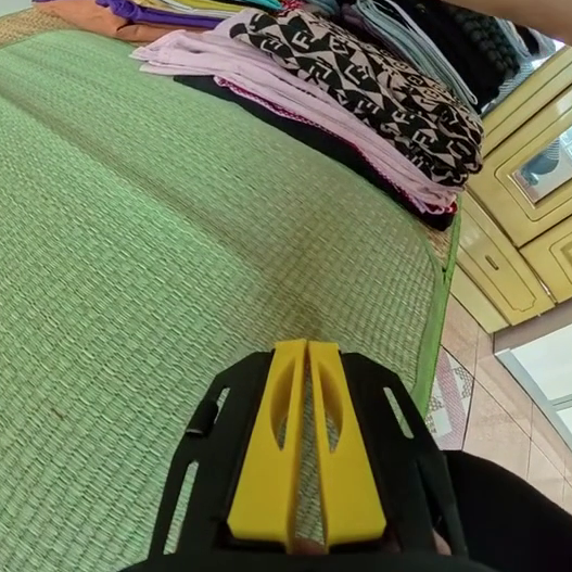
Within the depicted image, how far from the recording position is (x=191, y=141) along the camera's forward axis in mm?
247

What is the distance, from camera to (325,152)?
319 millimetres

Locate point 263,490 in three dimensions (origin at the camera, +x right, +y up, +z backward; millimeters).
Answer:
(-6, -47, -61)

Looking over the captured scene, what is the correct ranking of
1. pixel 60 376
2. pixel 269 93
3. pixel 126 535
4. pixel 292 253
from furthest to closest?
1. pixel 269 93
2. pixel 292 253
3. pixel 60 376
4. pixel 126 535

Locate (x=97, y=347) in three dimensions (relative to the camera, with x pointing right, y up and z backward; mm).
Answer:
(-96, -26, -136)

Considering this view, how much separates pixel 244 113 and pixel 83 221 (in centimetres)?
20.9

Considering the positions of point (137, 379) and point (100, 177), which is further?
point (100, 177)

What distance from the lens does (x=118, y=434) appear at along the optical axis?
11.9 cm

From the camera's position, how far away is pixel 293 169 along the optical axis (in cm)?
27.9

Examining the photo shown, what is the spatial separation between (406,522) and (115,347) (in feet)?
0.48

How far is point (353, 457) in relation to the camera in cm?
6.8

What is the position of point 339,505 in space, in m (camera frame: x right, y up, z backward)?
(0.012, -0.049, -0.056)

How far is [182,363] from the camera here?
0.491 ft

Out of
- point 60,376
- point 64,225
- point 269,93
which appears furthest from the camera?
point 269,93

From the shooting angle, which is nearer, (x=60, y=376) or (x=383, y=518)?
(x=383, y=518)

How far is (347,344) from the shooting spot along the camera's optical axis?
0.641ft

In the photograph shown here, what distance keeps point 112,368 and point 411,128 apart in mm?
329

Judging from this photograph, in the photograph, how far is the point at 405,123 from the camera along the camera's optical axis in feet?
0.93

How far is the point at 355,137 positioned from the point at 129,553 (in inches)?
14.72

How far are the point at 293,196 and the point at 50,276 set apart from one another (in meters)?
0.19

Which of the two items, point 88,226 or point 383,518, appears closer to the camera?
point 383,518

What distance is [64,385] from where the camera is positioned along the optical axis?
0.12 meters

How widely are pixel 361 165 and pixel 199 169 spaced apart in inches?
6.91
